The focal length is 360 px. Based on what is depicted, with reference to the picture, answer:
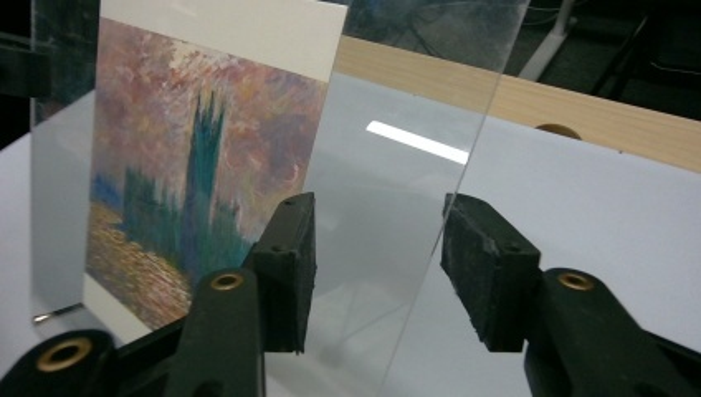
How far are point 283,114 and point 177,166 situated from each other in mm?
62

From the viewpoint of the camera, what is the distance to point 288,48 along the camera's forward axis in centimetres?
12.6

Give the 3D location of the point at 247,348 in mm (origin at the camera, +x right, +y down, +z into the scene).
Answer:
(-15, 22, 52)

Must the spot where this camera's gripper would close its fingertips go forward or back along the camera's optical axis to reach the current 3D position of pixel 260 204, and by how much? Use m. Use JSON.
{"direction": "forward", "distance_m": 0.032}

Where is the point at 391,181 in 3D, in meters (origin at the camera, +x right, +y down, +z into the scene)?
(0.013, -0.006, 0.118)

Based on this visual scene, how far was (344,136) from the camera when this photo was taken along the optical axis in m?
0.12

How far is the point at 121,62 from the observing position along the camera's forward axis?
6.43 inches

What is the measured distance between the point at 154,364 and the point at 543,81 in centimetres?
150.1

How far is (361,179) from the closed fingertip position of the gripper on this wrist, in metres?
0.02

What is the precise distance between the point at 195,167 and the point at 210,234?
30 mm

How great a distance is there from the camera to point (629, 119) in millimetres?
359

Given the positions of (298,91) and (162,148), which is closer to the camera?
(298,91)

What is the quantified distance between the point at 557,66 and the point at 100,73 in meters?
1.53

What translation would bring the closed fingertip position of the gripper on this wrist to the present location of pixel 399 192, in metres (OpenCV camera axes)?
(0.007, -0.008, 0.005)

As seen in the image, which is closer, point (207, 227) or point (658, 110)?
point (207, 227)

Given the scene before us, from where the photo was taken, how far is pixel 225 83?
0.462 ft

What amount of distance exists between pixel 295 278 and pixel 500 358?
21.3cm

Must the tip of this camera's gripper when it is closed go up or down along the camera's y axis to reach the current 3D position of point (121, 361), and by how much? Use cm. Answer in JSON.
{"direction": "down", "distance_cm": 2.1}

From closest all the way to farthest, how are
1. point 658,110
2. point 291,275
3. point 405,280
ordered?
point 291,275, point 405,280, point 658,110

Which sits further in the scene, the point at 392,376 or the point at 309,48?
the point at 392,376

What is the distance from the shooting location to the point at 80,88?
7.01 inches

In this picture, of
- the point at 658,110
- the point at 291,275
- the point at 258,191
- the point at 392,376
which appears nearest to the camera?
the point at 291,275

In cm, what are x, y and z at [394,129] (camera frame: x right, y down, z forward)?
(1.4, -2.2, 11.4)

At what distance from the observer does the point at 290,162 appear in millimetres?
135

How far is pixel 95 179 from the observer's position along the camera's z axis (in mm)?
188

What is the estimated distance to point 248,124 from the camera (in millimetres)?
140

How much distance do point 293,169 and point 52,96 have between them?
0.498 feet
